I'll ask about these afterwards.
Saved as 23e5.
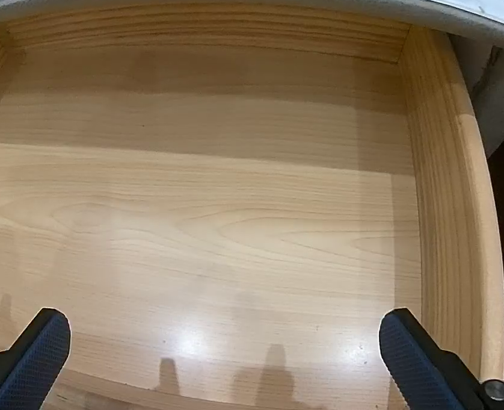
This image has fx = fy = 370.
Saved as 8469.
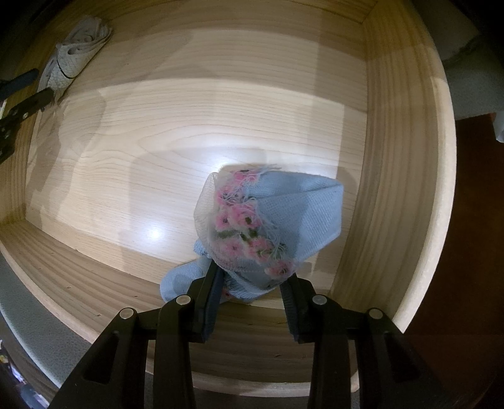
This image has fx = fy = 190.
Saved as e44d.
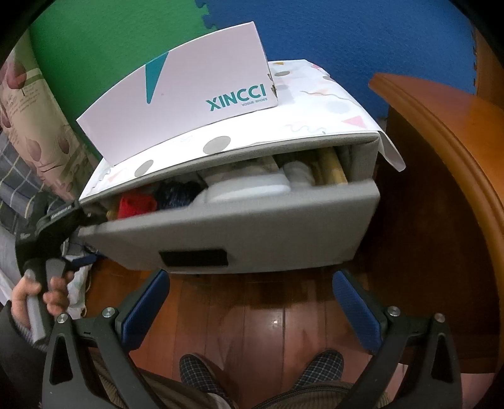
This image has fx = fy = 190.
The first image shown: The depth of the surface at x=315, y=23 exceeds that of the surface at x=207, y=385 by 0.078 m.
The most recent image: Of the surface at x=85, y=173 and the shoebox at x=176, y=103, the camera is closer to the shoebox at x=176, y=103.
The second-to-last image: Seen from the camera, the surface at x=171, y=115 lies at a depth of 0.117 m.
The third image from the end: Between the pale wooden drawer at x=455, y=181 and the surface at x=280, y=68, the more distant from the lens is the surface at x=280, y=68.
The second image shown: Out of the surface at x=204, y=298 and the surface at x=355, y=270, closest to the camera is the surface at x=204, y=298.
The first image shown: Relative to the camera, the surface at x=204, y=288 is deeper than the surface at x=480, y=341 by 0.078 m.
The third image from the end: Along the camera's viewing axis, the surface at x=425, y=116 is 0.234 m out.
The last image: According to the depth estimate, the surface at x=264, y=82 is 0.189 m from the camera.
